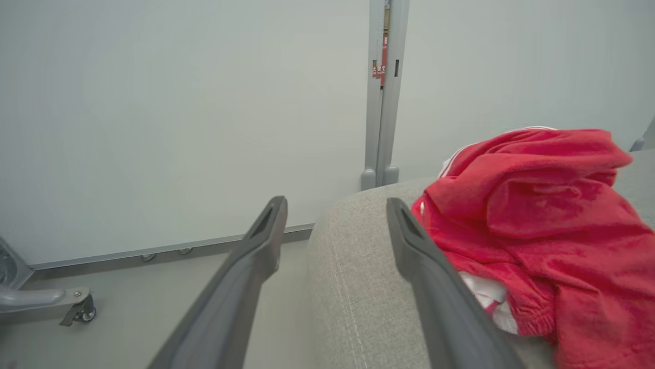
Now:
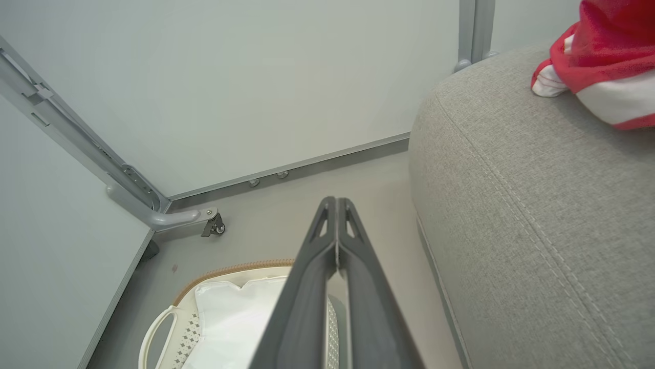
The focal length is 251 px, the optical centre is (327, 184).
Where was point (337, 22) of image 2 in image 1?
[258, 121]
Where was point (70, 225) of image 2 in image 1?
out of view
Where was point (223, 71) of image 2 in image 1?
[128, 142]
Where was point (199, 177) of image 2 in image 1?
[76, 247]
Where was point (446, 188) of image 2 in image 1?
[319, 328]
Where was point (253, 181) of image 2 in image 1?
[146, 256]
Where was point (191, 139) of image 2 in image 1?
[74, 204]
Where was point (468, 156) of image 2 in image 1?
[338, 300]
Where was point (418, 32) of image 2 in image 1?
[331, 141]
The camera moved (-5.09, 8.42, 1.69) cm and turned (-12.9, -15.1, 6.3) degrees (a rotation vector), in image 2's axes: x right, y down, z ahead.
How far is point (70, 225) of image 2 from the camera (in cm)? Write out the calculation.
Same point in image 1: out of view, so can't triangulate
Depth by eye: about 53.2 cm
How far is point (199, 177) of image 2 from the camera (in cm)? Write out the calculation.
Same point in image 1: (76, 247)
Lens distortion: too large to triangulate
Depth by eye: about 78.5 cm
